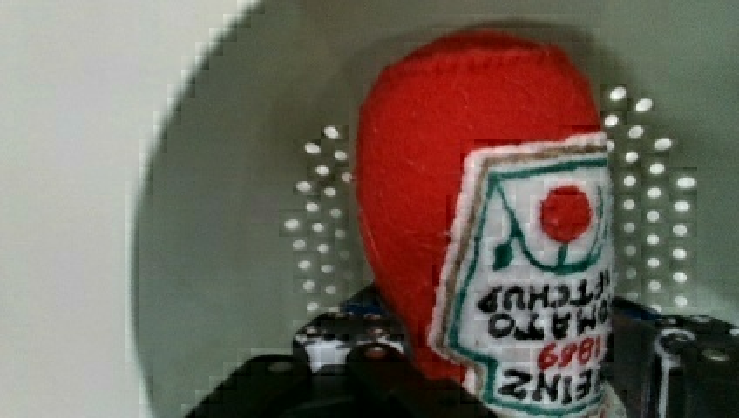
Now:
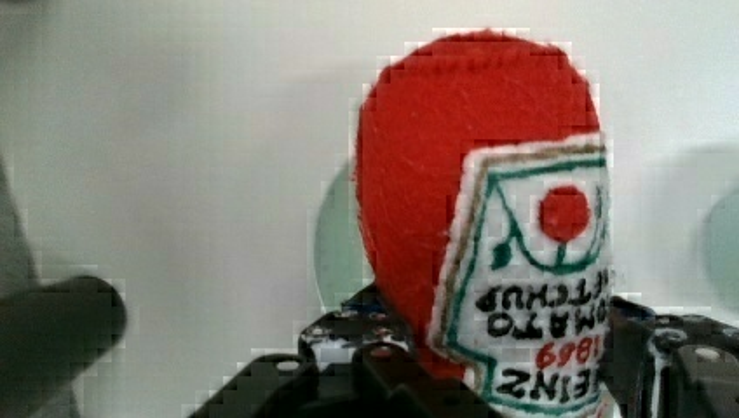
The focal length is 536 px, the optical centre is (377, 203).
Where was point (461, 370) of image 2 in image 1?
moved
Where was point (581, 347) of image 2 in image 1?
moved
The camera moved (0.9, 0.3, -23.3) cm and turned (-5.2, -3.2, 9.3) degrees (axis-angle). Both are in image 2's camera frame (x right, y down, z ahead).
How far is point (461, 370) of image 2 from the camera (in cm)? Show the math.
Same point in image 1: it moved, so can't triangulate
Depth ~ 12.8 cm
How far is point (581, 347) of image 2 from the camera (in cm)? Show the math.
Same point in image 1: it moved, so can't triangulate
Depth ~ 13.1 cm
